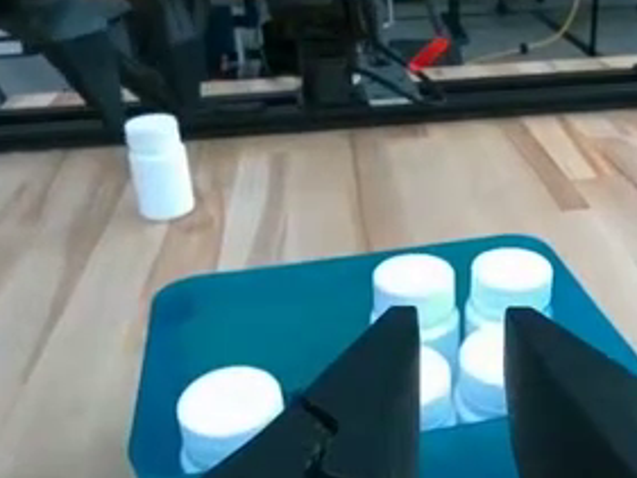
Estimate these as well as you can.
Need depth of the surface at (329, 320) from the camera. about 36.2 centimeters
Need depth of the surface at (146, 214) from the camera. about 56.1 centimeters
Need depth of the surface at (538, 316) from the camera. about 9.9 centimeters
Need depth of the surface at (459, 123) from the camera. about 69.4 centimeters
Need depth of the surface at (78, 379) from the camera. about 40.3 centimeters
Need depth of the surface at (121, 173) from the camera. about 64.7 centimeters
